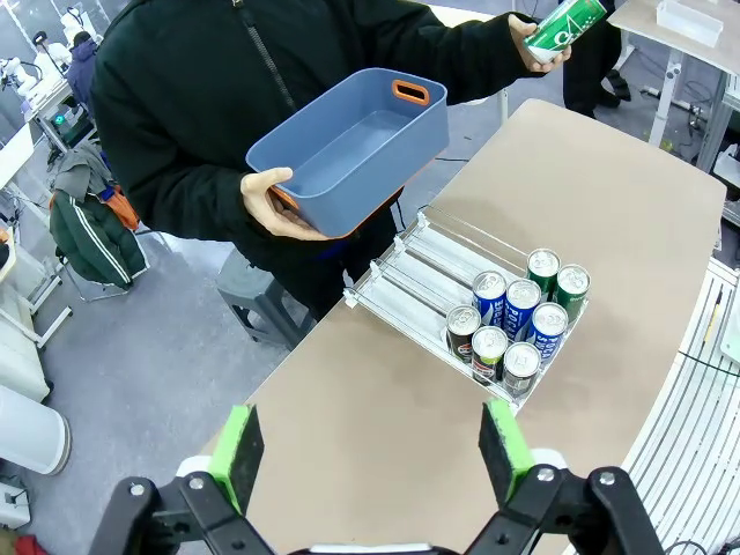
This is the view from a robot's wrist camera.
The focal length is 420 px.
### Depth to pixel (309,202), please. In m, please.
0.513 m.

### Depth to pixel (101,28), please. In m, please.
3.597 m.

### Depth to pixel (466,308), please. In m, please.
0.608 m.

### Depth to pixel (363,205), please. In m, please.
0.561 m.

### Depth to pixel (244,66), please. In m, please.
0.587 m.

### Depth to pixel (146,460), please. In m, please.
1.614 m.

